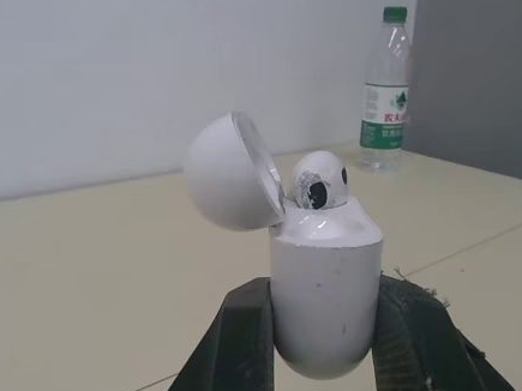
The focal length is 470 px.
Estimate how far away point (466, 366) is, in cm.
6.6
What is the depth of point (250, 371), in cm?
6.6
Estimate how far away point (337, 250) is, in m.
0.08
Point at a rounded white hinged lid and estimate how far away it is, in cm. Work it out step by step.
Position in the image: (233, 180)
Opposite edges: (210, 125), (252, 230)
Size in pixels = √((252 - 210)² + (230 - 125)²) = 113 px
Actual size ≈ 1.9 cm
Depth = focal length · actual size / size in pixels = 470 · 1.9 / 113 = 7.9 cm
